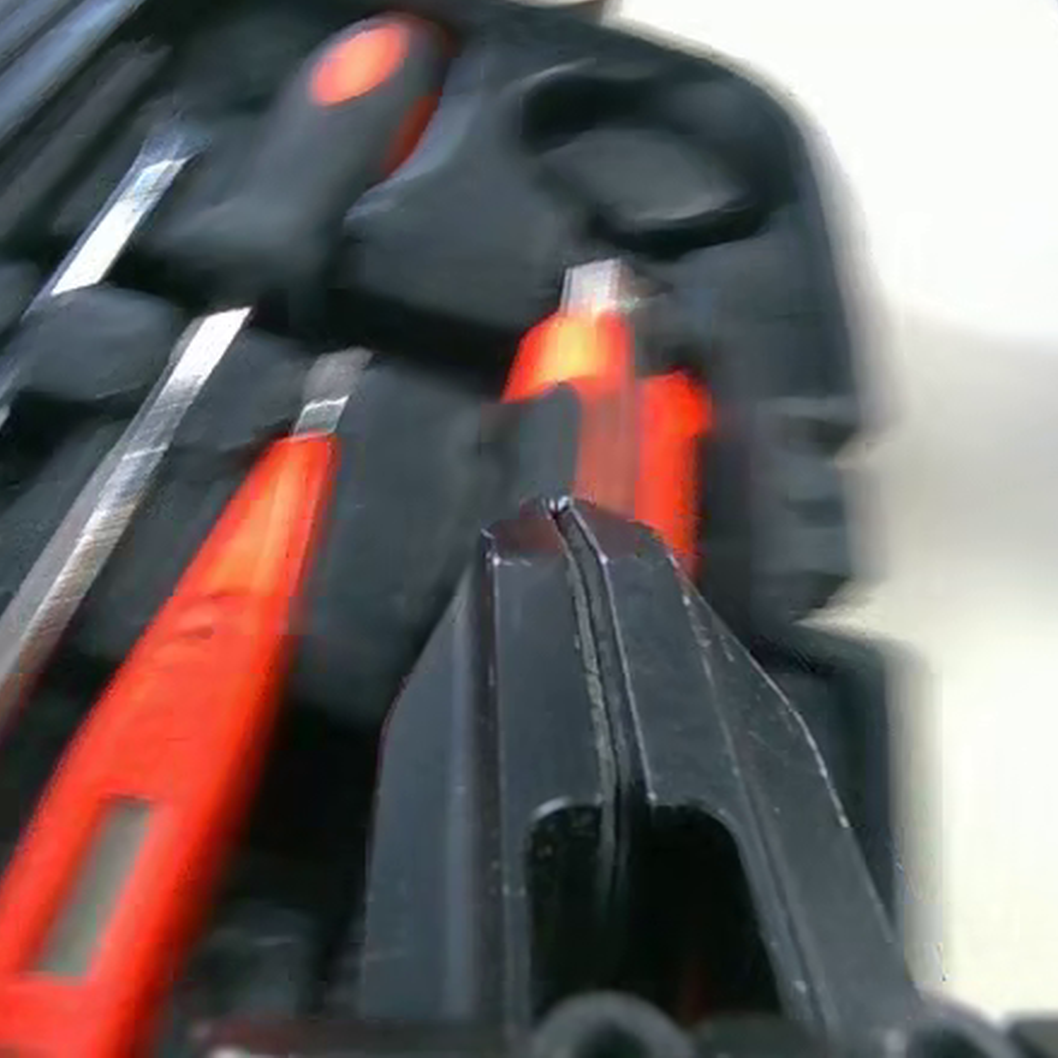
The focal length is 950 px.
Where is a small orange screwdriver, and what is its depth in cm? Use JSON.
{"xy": [99, 907], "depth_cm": 8.5}
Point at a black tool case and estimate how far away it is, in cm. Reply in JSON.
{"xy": [621, 878], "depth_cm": 5.7}
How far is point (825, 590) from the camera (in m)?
0.117
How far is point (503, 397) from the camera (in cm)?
14.9
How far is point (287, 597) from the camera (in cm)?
10.9
